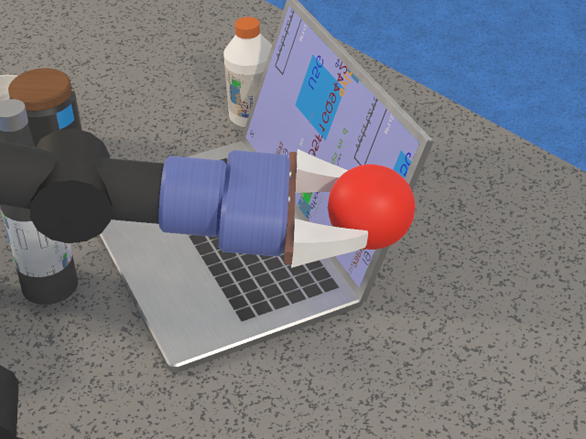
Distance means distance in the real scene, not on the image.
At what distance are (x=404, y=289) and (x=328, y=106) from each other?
8.39 inches

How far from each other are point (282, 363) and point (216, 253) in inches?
6.68

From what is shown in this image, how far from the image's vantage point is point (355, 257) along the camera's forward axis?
121.3 centimetres

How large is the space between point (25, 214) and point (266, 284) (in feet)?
0.850

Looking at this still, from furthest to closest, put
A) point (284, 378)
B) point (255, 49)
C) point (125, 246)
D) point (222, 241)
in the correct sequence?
point (255, 49)
point (125, 246)
point (284, 378)
point (222, 241)

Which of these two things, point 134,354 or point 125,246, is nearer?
point 134,354

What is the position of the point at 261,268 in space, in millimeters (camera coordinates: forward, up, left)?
(1247, -52, 34)

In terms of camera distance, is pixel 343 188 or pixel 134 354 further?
pixel 134 354

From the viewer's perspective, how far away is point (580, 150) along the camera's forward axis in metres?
2.624

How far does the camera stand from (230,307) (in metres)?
1.204

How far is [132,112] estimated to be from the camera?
1.504 meters

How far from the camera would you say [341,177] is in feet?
2.913

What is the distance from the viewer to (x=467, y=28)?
3.042 metres

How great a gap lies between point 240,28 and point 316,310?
1.277 ft

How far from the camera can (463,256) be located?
4.163 ft

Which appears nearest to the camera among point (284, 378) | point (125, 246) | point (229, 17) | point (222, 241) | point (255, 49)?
point (222, 241)

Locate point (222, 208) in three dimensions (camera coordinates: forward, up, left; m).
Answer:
(0.854, 0.008, 0.052)

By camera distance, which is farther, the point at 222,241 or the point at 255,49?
the point at 255,49

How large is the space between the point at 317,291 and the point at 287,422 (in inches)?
6.63

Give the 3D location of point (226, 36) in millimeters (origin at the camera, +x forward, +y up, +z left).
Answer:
(1640, 258, 93)

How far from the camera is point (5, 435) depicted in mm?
952

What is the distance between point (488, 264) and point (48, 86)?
55.1 centimetres

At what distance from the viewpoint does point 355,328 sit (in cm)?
119.1
